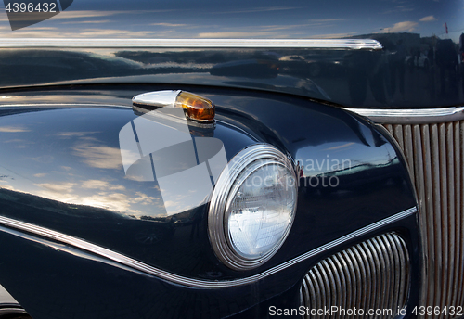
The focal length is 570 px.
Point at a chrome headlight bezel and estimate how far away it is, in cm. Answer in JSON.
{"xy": [226, 198], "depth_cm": 100.0}
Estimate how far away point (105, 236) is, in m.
0.992
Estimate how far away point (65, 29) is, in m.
1.367
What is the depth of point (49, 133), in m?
1.079
